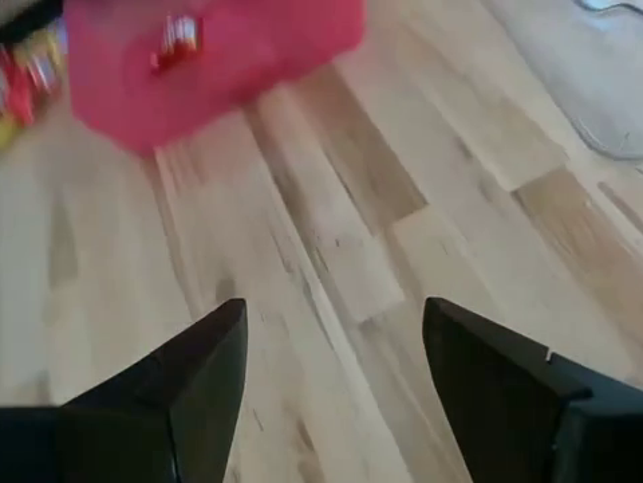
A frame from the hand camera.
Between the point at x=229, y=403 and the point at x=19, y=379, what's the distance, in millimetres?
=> 336 mm
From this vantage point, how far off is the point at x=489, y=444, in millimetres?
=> 77 mm
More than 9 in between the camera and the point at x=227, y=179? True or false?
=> true
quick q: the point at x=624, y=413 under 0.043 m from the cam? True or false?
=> false
